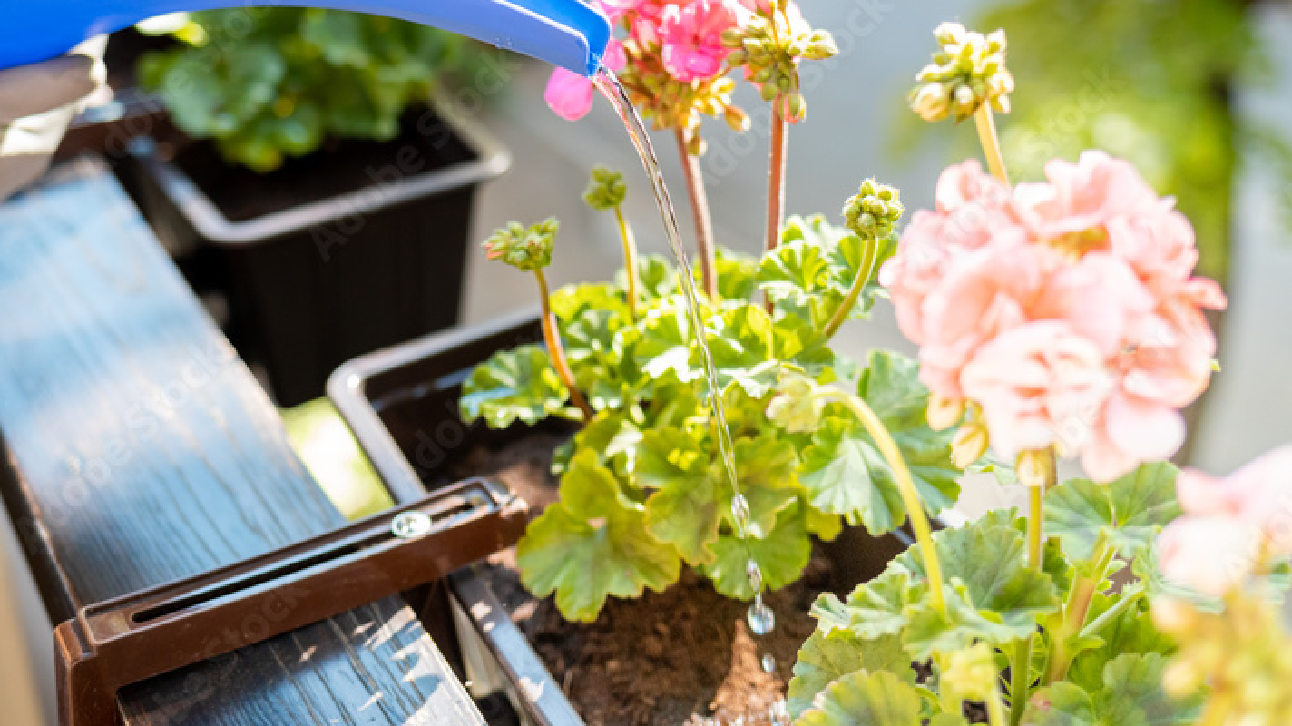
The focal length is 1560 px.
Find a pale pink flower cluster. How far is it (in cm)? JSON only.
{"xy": [1060, 311], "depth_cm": 44.3}
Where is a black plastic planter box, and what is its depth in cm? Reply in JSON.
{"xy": [322, 242], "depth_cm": 93.8}
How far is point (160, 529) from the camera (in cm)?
66.7
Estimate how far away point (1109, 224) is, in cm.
45.3
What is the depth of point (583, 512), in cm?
64.7
